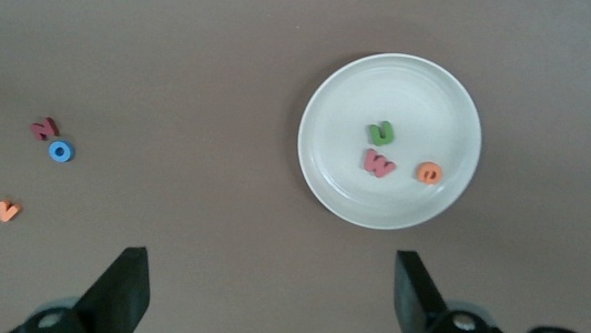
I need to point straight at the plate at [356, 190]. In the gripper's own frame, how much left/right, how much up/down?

74 millimetres right and 79 millimetres down.

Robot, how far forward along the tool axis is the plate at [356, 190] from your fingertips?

About 326 millimetres.

